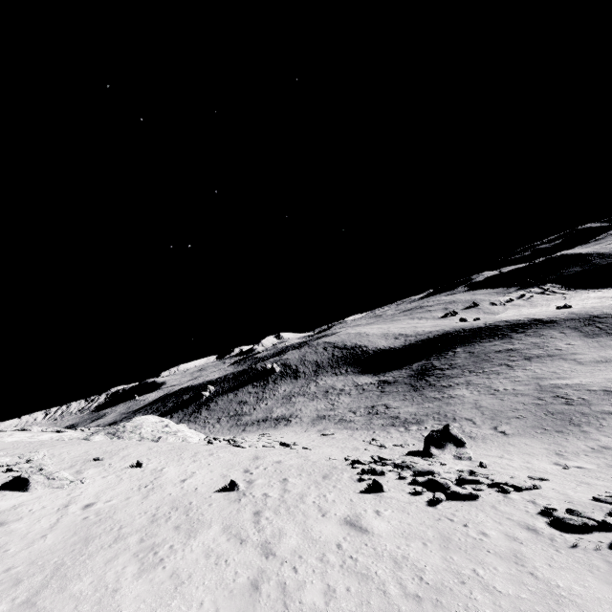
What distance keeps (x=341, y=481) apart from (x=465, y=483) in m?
5.73

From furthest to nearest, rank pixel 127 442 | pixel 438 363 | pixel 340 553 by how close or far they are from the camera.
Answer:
pixel 438 363, pixel 127 442, pixel 340 553

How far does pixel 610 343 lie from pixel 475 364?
709 inches

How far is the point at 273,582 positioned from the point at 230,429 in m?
61.7

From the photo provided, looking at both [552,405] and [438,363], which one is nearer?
[552,405]

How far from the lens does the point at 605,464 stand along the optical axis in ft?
59.1

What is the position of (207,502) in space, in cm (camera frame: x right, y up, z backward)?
(-426, -846, -1317)

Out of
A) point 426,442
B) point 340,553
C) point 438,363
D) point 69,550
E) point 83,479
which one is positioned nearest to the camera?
point 340,553

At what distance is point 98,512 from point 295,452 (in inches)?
555

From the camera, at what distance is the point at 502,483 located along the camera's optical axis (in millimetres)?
13945

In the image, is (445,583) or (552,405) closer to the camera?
(445,583)

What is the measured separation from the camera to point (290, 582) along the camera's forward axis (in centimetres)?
814

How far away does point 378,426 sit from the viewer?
38906 mm

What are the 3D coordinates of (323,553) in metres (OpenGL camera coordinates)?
(0.54, -7.50, -9.28)

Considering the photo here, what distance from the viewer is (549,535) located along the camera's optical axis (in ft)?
31.4

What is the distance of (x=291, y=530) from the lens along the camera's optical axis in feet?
34.9

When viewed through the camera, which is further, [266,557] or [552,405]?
[552,405]

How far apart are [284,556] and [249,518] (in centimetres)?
278

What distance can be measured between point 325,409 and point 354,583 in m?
52.5

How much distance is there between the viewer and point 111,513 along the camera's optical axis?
493 inches

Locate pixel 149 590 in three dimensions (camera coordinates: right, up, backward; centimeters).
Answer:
(-415, -755, -812)

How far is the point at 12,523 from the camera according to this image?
11.7 metres

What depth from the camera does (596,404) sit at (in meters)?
26.4
